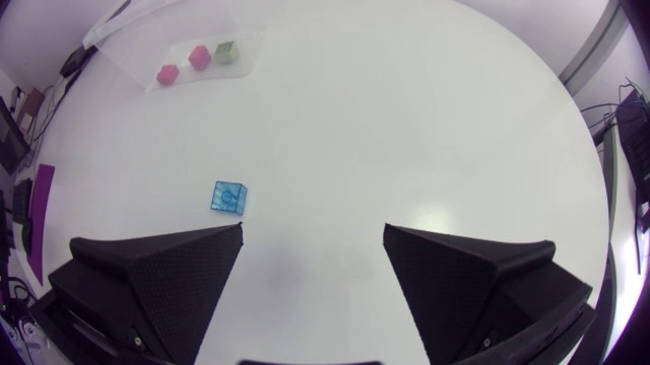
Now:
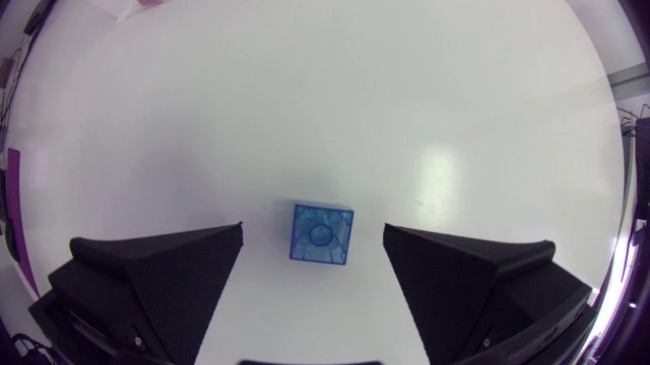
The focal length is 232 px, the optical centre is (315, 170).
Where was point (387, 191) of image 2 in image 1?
[270, 181]
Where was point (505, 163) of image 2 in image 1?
[367, 162]
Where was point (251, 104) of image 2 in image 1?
[209, 142]
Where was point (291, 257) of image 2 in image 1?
[212, 208]
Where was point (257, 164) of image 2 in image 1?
[208, 170]
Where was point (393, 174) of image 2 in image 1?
[274, 172]
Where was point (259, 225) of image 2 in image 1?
[205, 201]
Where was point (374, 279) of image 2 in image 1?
[263, 236]
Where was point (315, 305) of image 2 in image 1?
hidden
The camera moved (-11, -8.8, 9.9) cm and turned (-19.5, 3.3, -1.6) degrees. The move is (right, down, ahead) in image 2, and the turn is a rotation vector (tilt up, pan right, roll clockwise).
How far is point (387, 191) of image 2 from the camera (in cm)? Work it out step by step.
Match in image 1: (270, 181)
Lens distortion: small
With the camera's turn undone = (270, 181) rotated by (19.5, -3.3, 1.6) degrees = (254, 98)
Disparity in x = 254 - 387 = -133 px
Pixels from centre = 254 - 315 = -61 px
Depth = (focal length * move right - pixels from centre * move ahead) / disparity = (232 * (-11) - (-61) * 9.9) / (-133) = (-2552 - (-603.9)) / (-133) = -1948.1 / (-133) = 14.6 cm
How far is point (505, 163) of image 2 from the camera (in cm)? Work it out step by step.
Match in image 1: (367, 162)
Lens distortion: too large to triangulate
Depth ~ 14.2 cm
